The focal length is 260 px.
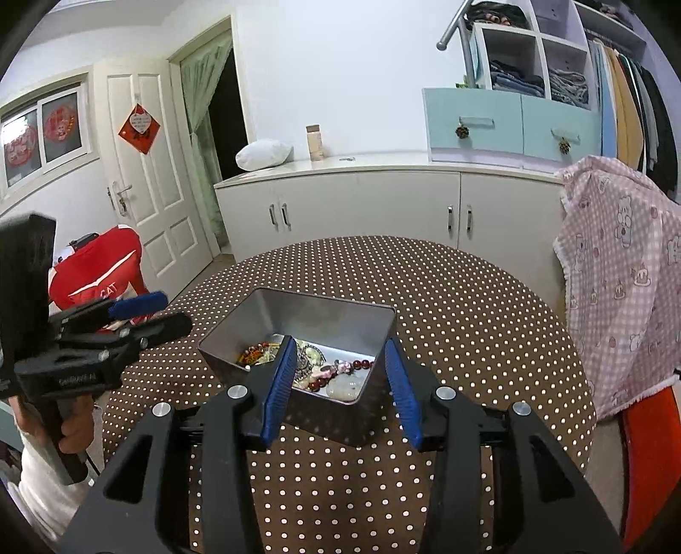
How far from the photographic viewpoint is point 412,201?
89.6cm

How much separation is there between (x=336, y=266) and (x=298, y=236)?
0.798m

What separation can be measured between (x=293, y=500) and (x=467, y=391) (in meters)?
0.165

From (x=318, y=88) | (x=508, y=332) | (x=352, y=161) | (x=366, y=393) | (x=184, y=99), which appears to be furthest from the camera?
(x=184, y=99)

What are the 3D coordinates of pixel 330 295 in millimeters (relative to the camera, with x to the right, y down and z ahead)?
(-12, 22, 347)

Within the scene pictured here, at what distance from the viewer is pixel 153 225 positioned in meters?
1.561

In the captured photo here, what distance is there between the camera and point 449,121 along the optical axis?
766 millimetres

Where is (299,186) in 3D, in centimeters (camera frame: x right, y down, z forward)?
(-16.9, -37.9, 103.6)

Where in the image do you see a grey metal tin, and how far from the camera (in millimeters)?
[298,315], 254 millimeters

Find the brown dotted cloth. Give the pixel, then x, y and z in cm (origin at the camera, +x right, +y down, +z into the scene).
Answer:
(468, 307), at (15.3, 3.5, 28.4)

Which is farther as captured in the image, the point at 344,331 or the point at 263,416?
the point at 344,331

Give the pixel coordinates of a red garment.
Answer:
(98, 273)

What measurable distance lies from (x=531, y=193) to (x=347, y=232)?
28.99 inches

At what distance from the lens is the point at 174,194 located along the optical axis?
175.2 cm

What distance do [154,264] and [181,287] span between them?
0.346 m

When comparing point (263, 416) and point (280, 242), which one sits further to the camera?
point (280, 242)

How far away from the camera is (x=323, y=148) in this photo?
4.517ft

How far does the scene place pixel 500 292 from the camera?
0.295m

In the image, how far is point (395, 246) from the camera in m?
0.442

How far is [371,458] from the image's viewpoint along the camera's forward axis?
0.524 ft

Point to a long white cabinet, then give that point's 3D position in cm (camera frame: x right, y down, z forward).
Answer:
(362, 200), at (8.6, -29.3, 96.9)
